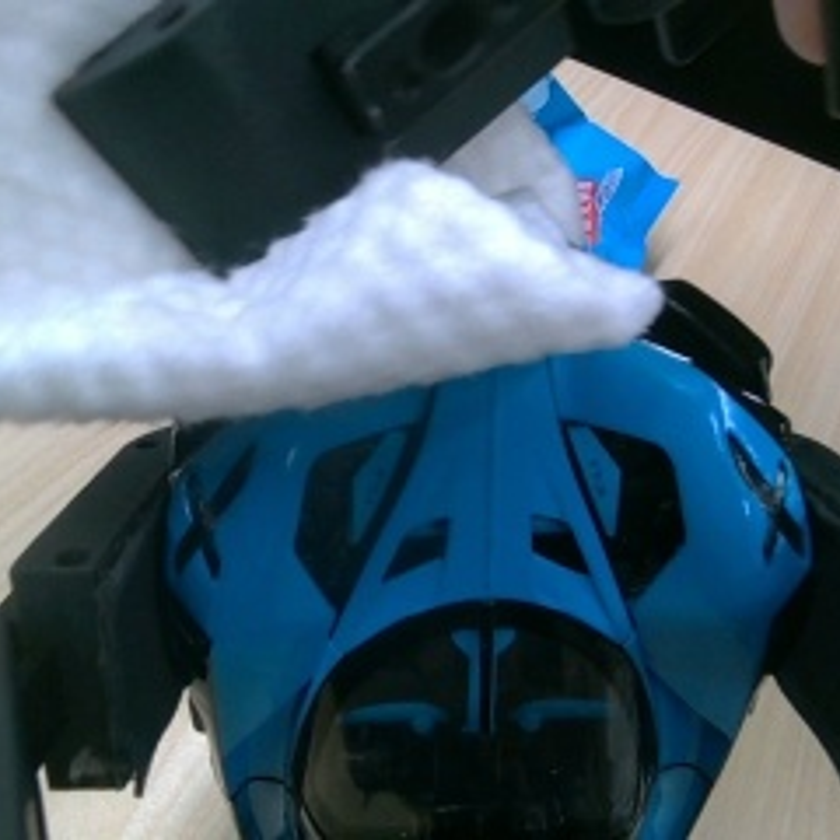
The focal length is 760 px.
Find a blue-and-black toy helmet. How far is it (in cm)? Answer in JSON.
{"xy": [488, 558], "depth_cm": 7.0}
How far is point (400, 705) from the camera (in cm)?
7.3
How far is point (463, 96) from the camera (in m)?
0.067
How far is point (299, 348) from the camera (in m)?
0.066
